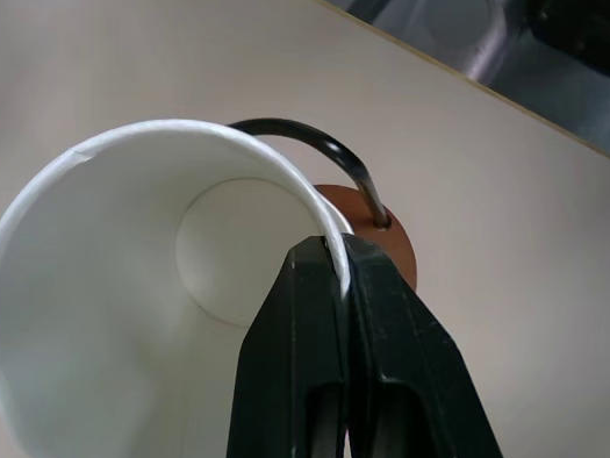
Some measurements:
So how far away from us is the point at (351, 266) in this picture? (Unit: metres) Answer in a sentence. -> The depth of the point at (351, 266) is 0.078 metres.
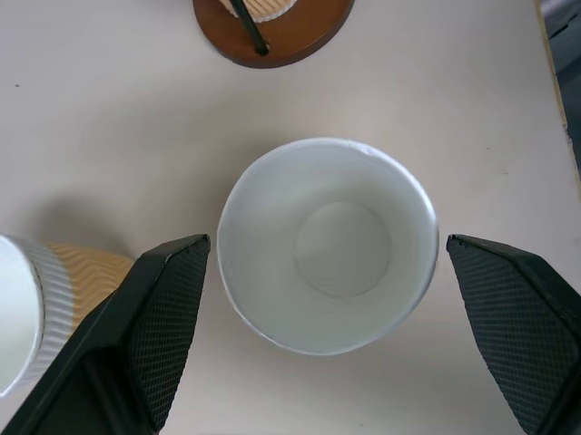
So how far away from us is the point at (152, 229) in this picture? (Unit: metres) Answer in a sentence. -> The depth of the point at (152, 229) is 0.238 metres.
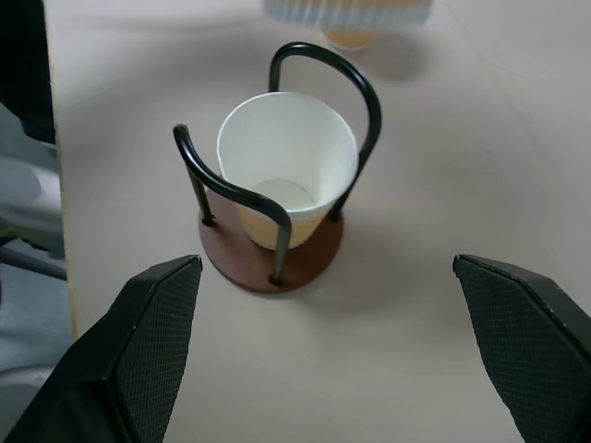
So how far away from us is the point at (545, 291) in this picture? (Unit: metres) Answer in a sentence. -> The depth of the point at (545, 291) is 0.073 metres.
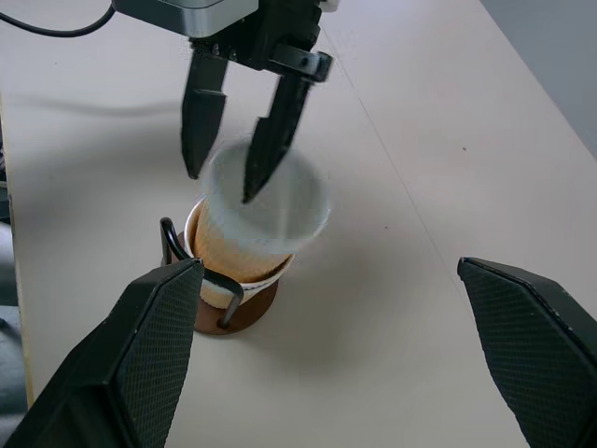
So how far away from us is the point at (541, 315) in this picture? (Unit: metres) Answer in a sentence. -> The depth of the point at (541, 315) is 0.070 metres.
